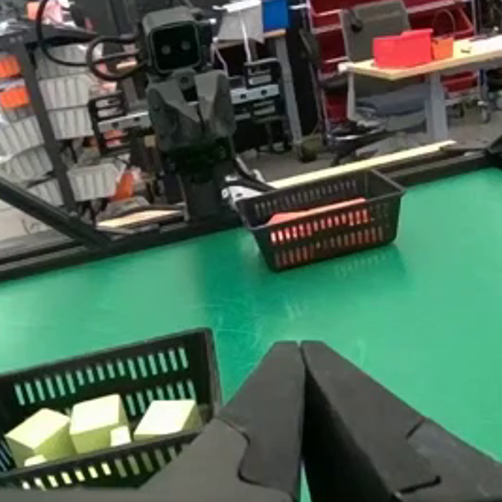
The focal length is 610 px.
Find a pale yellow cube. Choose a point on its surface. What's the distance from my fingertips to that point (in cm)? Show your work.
Where the fingertips would meet: at (299, 366), depth ≈ 10.9 cm
Pale yellow cube: at (156, 420), depth ≈ 34.7 cm
Ahead = object depth − fingertip depth = 34.7 − 10.9 = 23.8 cm
Right of the fingertips ≈ -5.8 cm
Down from the fingertips ≈ 7.1 cm
Total distance = √(ahead² + right² + down²) = √(23.8² + (-5.8)² + 7.1²) = 25.5 cm
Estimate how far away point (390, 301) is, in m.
0.490
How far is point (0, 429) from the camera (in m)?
0.370
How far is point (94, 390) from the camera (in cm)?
38.7
